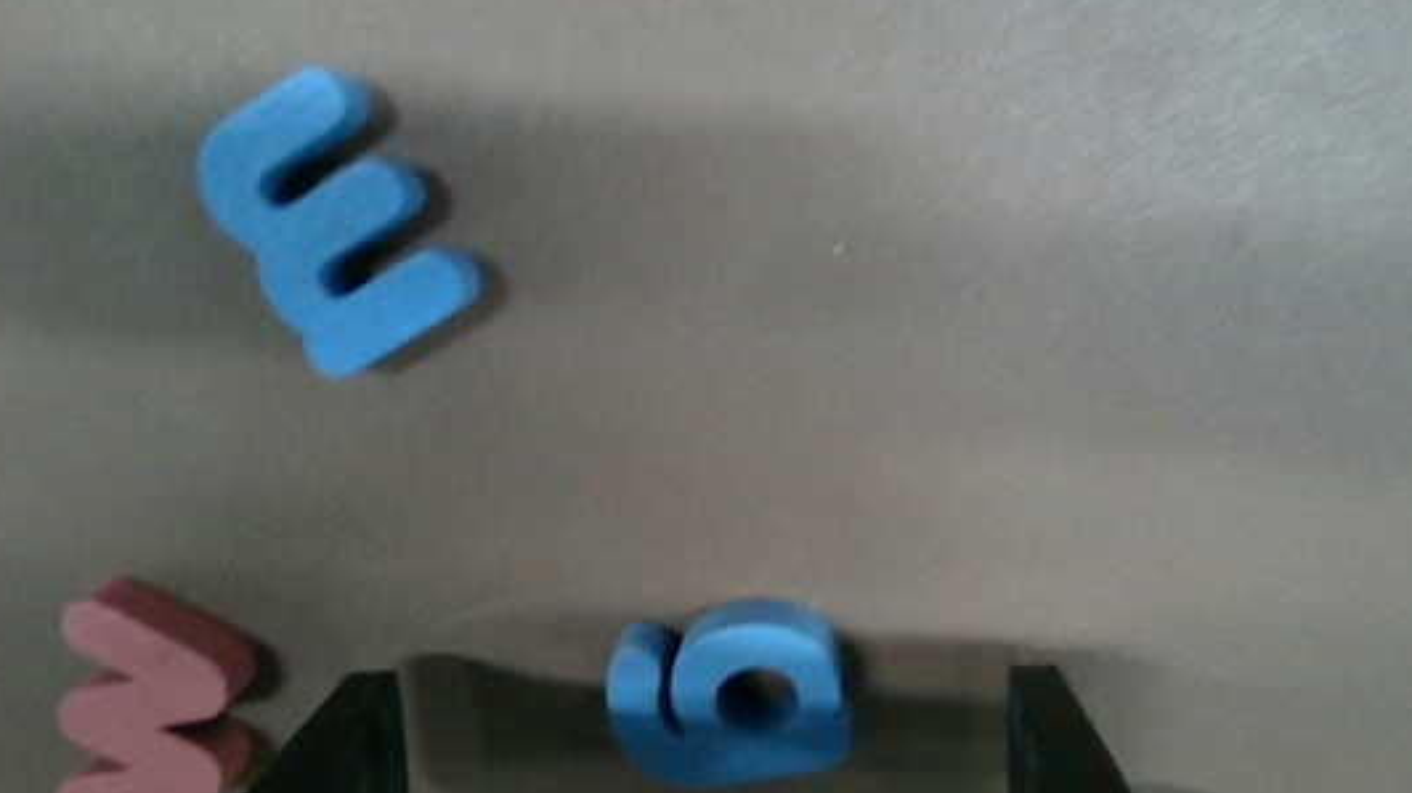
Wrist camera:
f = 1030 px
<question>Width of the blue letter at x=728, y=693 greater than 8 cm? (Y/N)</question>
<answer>N</answer>
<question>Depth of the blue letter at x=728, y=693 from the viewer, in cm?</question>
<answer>Roughly 14.8 cm.</answer>
